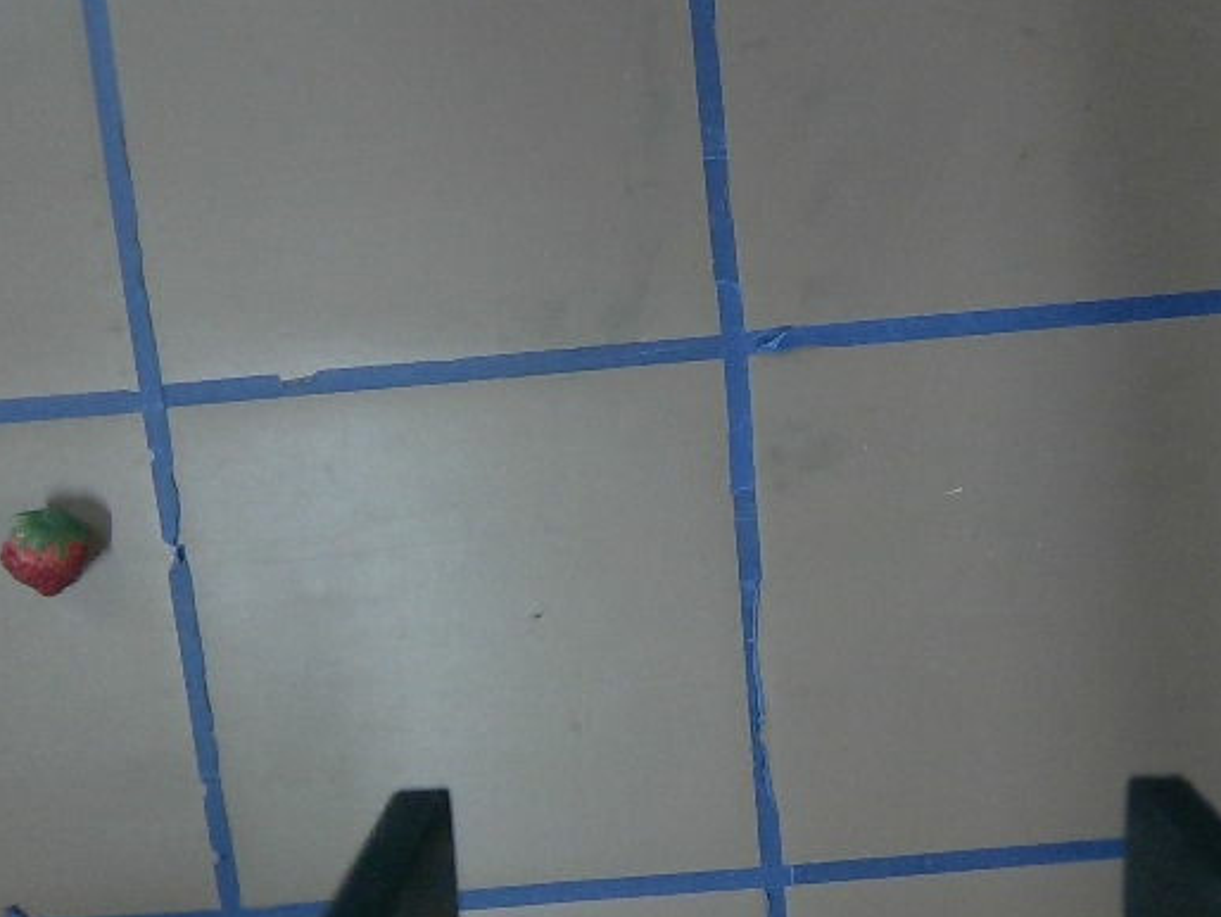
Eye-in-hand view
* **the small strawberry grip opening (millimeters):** 33
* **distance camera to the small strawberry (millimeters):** 443
